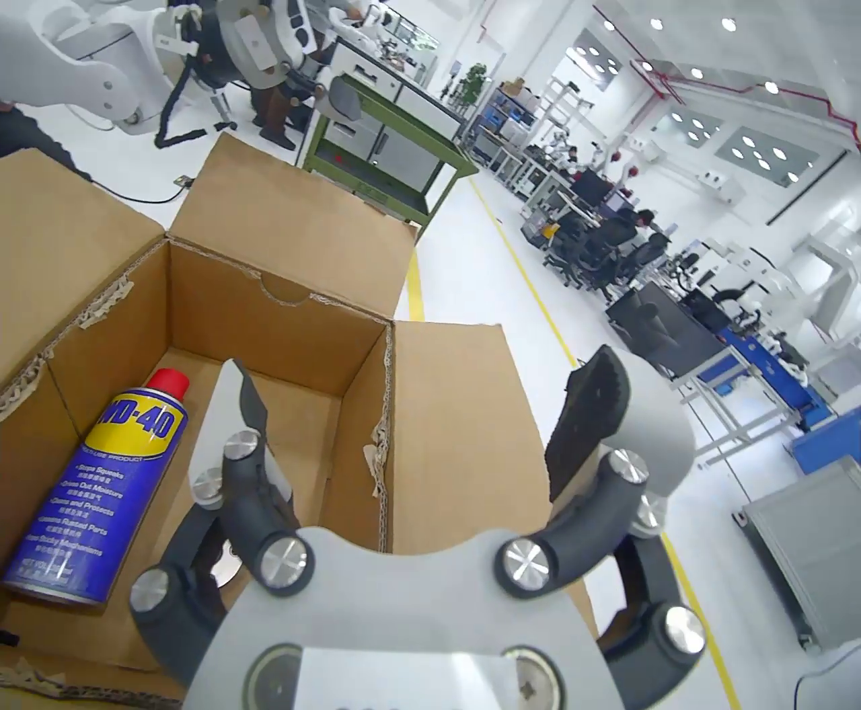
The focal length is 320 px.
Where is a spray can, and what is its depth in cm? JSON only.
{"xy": [70, 555], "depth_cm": 19.3}
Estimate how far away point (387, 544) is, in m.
0.208
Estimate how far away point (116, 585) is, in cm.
23.4
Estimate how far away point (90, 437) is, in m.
0.245
